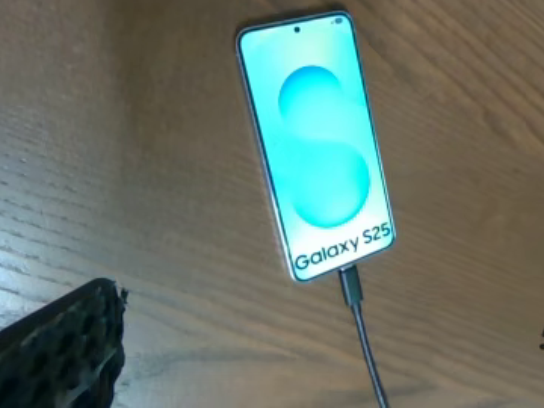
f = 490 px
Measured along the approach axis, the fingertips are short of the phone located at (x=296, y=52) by 0.191m.
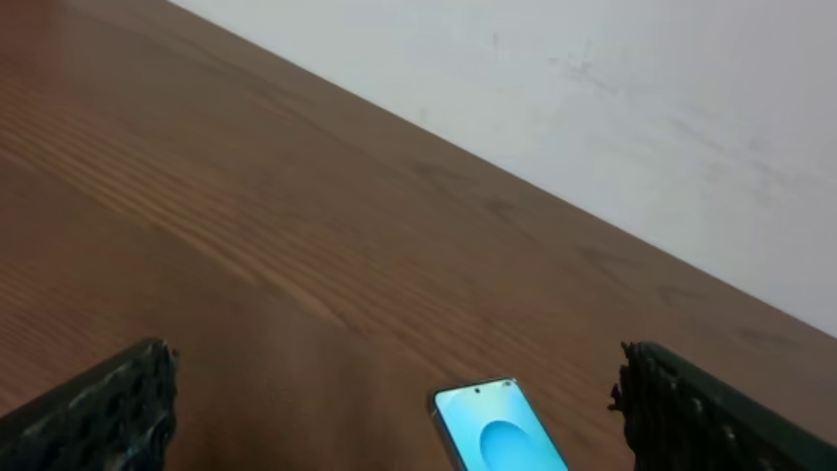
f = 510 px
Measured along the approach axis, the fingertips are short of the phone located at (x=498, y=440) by 0.125m.
